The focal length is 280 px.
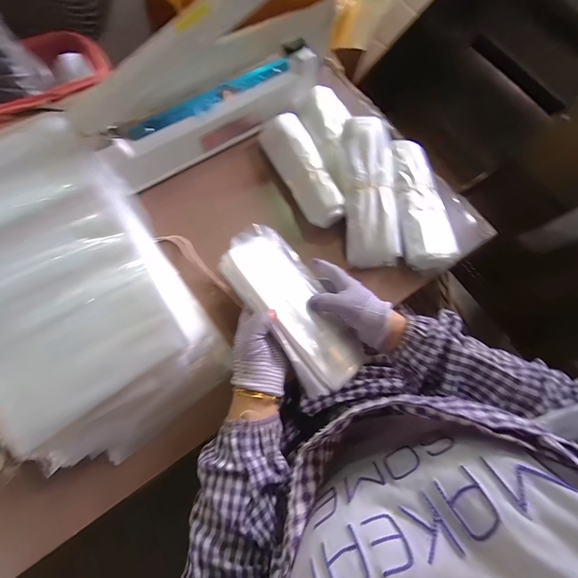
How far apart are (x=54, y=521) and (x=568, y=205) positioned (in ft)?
3.185

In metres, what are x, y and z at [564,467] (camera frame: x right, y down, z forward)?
(0.165, 0.107, 0.171)

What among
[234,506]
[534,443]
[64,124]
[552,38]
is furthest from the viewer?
[552,38]

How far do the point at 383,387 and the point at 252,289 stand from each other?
0.248m

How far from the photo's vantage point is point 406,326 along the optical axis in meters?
0.335

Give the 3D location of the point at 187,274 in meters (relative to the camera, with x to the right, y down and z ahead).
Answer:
(-0.163, -0.023, 0.457)

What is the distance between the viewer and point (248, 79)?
475mm

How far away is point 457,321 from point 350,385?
0.631 feet

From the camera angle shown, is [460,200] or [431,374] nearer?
[431,374]

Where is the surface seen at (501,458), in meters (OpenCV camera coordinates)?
(0.136, 0.109, 0.183)

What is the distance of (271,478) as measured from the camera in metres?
0.299

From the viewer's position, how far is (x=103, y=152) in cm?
42.3

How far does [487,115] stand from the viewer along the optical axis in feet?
2.026

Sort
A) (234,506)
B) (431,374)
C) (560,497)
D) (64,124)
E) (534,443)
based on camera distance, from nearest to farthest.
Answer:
1. (560,497)
2. (534,443)
3. (234,506)
4. (431,374)
5. (64,124)

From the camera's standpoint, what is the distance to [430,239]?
44.9 cm

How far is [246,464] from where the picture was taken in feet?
0.958

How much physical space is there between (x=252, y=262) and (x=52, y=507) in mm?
397

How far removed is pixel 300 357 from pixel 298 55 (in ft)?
1.684

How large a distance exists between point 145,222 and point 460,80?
0.755 metres

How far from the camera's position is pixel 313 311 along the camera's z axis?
0.377 metres

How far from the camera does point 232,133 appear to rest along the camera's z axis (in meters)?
0.519

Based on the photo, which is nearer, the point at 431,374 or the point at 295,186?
the point at 431,374

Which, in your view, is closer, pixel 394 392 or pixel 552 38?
pixel 394 392
